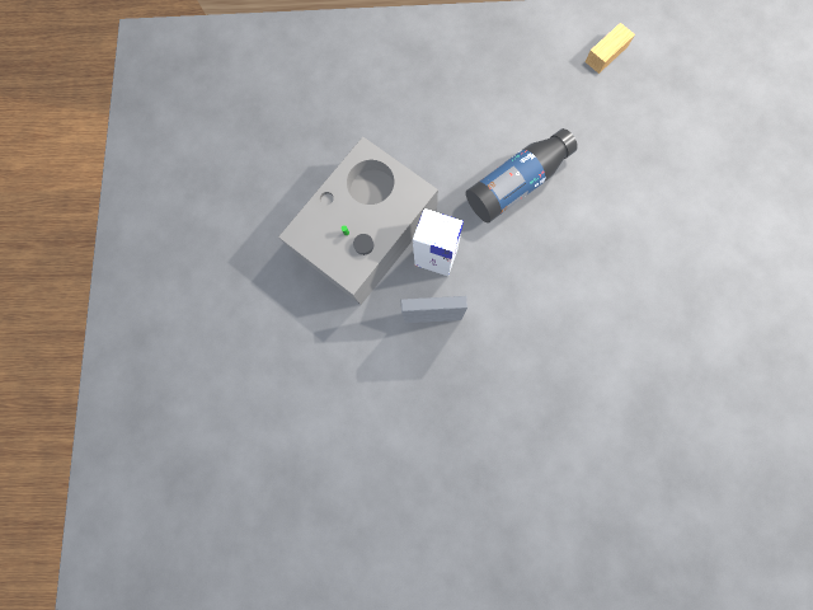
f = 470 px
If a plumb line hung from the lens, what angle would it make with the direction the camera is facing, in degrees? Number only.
10
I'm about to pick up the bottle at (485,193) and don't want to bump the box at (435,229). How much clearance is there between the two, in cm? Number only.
4.3
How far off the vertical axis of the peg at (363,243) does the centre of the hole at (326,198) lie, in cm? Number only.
6.5
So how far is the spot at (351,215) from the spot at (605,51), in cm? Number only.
35.6
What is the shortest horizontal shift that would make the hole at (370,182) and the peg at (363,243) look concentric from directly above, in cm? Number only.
6.9
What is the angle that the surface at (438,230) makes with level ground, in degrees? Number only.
0
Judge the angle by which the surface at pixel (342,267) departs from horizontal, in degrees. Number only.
0
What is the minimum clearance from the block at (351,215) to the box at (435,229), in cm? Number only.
1.0
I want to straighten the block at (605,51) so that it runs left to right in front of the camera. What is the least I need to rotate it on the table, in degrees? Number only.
43
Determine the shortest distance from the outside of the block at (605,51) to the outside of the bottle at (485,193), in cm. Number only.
10.3
